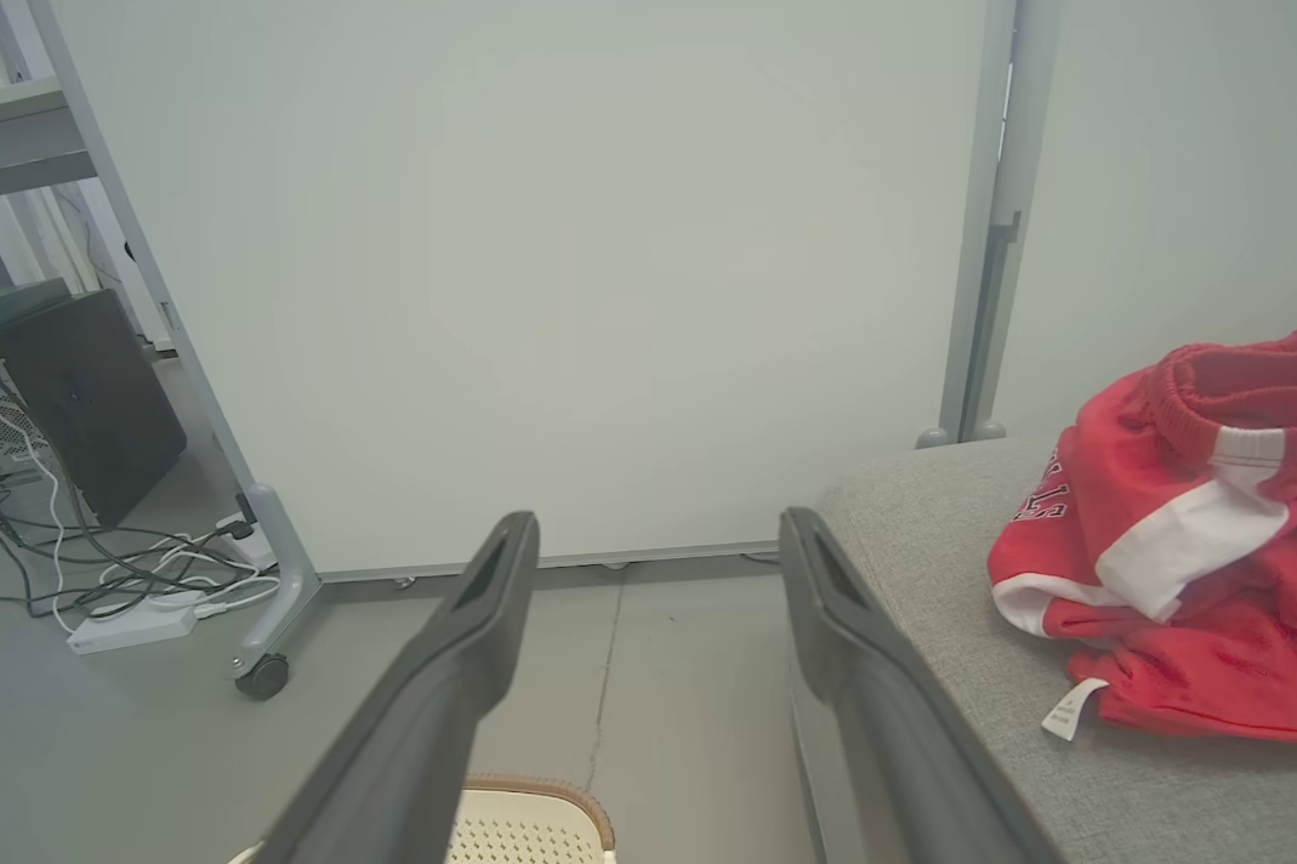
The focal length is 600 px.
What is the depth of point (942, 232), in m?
0.675
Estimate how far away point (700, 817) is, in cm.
61.3
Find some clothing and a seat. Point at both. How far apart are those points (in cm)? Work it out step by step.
Clothing: pixel (1222, 536), depth ≈ 23.2 cm
Seat: pixel (943, 573), depth ≈ 37.5 cm
Gap in the image plane ≈ 5.8 cm
Depth gap = 37.5 - 23.2 = 14.3 cm
Straight-line distance = sqrt(gap in the image plane^2 + depth gap^2) = sqrt(5.8^2 + 14.3^2) = 15.4 cm
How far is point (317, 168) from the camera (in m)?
0.648
